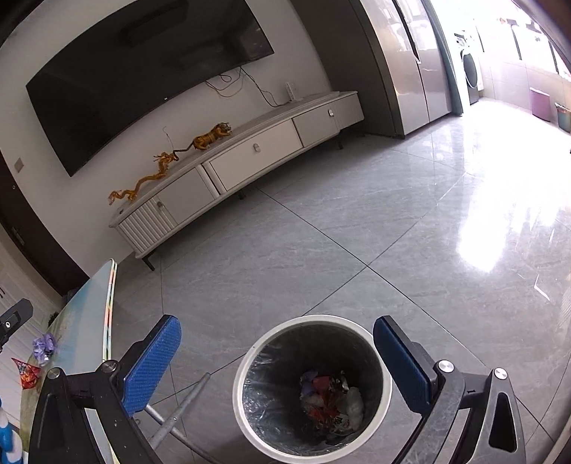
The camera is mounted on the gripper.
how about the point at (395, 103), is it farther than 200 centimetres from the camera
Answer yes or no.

no

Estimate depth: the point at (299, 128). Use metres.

1.335

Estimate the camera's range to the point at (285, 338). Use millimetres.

380

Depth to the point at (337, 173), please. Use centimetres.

128.8

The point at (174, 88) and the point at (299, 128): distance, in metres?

0.829

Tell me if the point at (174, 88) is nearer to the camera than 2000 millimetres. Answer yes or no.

yes

